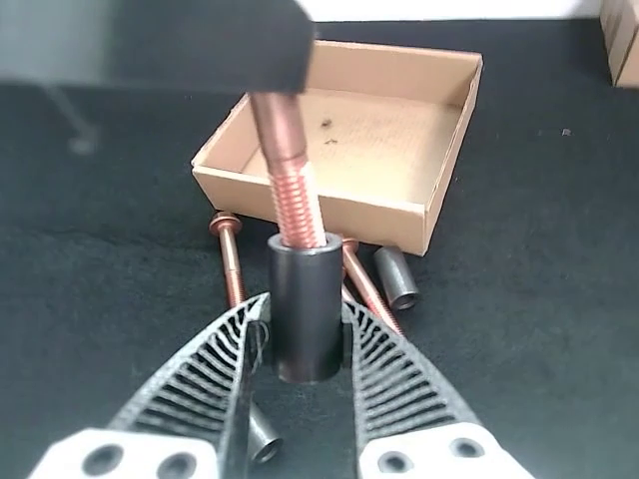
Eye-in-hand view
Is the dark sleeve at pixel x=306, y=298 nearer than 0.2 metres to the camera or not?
Yes
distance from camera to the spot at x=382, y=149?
0.333 metres
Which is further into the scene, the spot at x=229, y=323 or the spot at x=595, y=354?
The spot at x=595, y=354
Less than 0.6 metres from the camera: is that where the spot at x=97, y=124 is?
Yes
